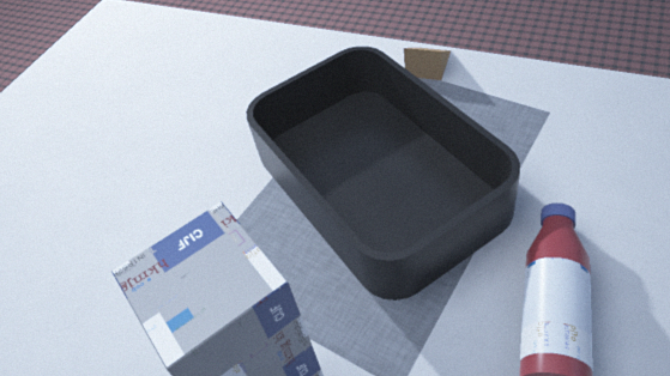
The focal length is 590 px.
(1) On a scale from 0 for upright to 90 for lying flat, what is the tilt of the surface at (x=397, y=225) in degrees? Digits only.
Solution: 90
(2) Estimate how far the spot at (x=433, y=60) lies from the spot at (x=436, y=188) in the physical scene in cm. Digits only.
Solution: 17.6
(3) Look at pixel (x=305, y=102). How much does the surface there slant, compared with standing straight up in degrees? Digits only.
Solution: 0
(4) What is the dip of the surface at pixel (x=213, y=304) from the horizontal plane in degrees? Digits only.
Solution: 0
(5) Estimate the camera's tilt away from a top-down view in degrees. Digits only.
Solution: 40
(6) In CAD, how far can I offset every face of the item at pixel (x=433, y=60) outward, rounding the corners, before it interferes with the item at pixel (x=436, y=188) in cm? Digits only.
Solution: 4.0
